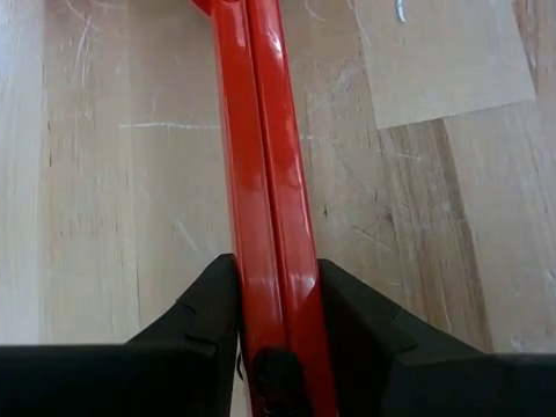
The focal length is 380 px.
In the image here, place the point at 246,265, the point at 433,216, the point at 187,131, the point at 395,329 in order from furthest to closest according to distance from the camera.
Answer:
the point at 187,131
the point at 433,216
the point at 246,265
the point at 395,329

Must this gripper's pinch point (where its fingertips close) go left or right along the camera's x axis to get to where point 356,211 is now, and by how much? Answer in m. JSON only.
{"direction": "right", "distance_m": 0.024}

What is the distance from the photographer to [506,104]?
0.12 m

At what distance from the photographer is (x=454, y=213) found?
0.11 metres

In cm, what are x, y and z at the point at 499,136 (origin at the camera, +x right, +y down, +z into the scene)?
(6.4, -2.1, 11.4)

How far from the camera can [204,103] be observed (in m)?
0.14

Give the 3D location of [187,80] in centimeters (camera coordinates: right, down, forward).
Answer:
(-3.6, -5.0, 14.4)

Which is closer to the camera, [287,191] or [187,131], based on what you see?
[287,191]

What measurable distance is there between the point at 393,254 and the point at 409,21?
0.255 feet

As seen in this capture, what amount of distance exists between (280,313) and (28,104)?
151 millimetres

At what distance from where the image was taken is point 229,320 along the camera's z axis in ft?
0.24

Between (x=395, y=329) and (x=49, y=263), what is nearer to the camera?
(x=395, y=329)

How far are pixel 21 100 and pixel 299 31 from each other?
127 millimetres

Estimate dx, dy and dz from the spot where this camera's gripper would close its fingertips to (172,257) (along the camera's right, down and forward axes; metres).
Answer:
(-0.038, -0.003, 0.021)

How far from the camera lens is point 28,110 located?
158 mm

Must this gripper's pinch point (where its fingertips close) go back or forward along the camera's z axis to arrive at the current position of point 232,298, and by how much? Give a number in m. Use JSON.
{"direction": "back", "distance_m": 0.030}

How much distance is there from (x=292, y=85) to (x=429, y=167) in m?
0.05

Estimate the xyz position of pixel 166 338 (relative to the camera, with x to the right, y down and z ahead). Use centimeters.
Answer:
(-1.9, 2.2, 6.0)

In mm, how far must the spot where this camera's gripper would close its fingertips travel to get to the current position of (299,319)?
24

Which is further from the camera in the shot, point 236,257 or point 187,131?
point 187,131

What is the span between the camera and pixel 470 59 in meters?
0.12

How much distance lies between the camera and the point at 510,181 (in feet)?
0.36

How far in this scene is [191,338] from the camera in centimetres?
6.1

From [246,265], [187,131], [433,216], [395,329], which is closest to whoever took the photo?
[395,329]

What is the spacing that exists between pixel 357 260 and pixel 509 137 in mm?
56

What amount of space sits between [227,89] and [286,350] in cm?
7.1

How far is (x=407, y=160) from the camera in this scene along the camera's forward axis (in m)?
0.12
